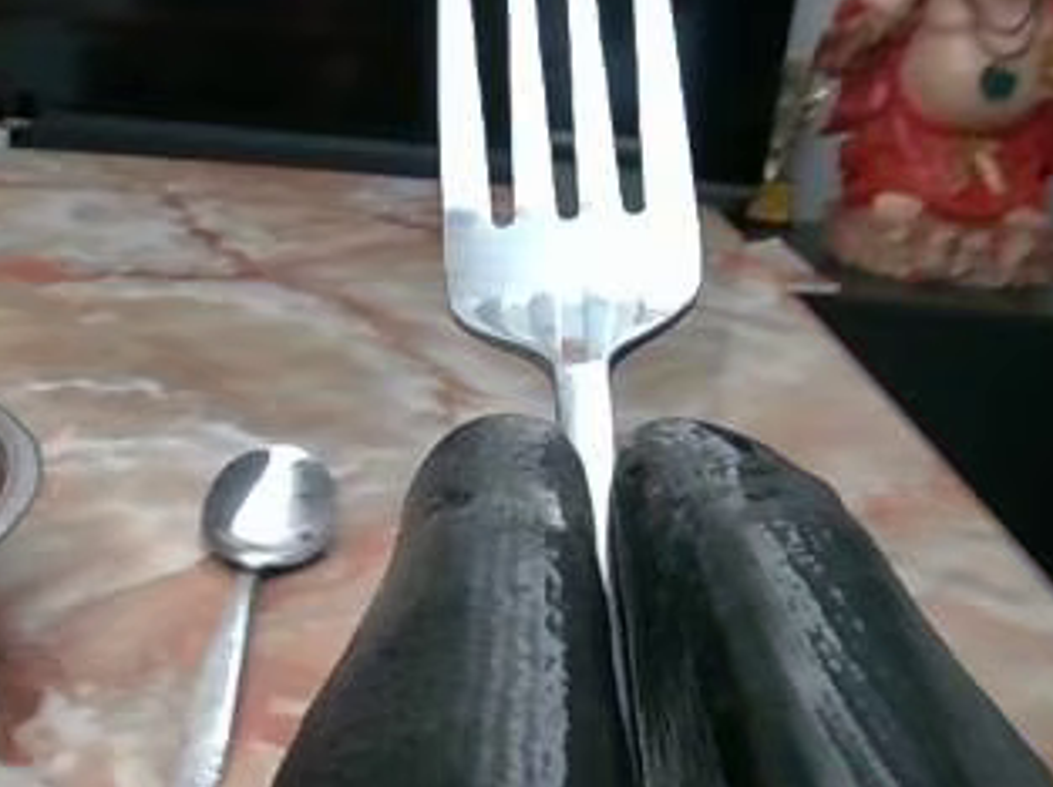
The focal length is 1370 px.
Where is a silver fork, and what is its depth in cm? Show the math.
Location: (566, 290)
Endpoints: (446, 237), (693, 208)
Size in pixels = sqrt((693 - 446)**2 + (237 - 208)**2) = 249 px
Real size ~ 2.3 cm
Depth = focal length * real size / size in pixels = 1370 * 2.3 / 249 = 12.7 cm
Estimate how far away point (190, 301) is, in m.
0.637
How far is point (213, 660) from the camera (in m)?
0.331
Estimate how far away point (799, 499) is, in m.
0.080
